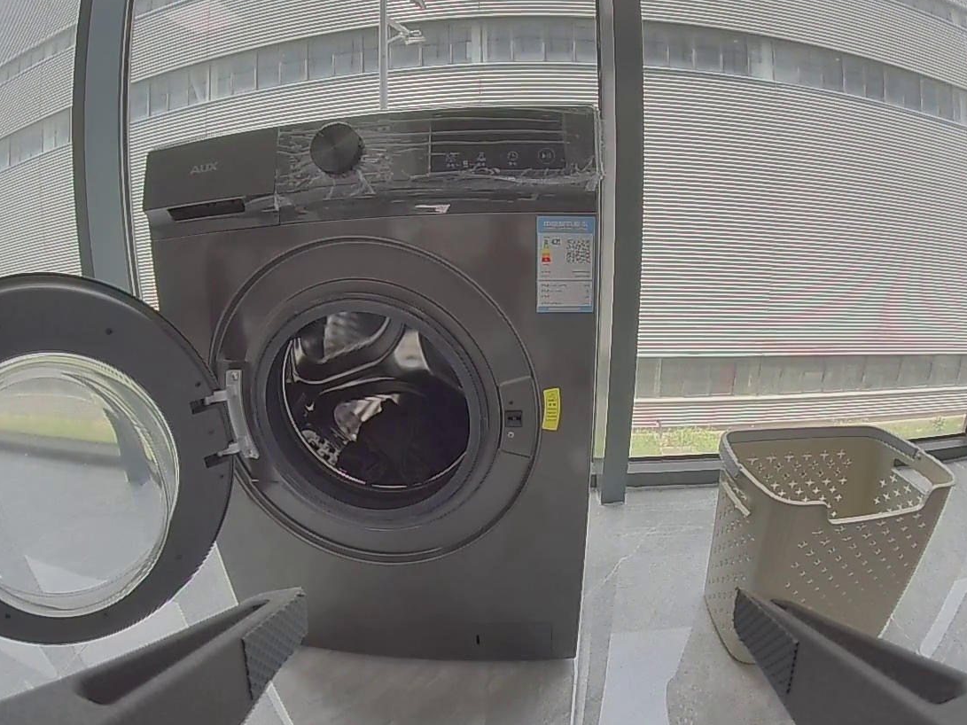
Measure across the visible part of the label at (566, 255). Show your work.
Real size ≈ 10.8 cm
Opposite edges: (566, 215), (566, 311)
Size in pixels = 311 - 215 = 96 px
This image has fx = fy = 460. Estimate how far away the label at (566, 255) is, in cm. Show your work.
Depth = focal length × real size / size in pixels = 460 × 10.8 / 96 = 51.8 cm
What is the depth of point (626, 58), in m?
0.879
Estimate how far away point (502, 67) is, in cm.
103.1
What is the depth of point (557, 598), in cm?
64.3
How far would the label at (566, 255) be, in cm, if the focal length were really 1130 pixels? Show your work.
Depth = focal length × real size / size in pixels = 1130 × 10.8 / 96 = 127.1 cm
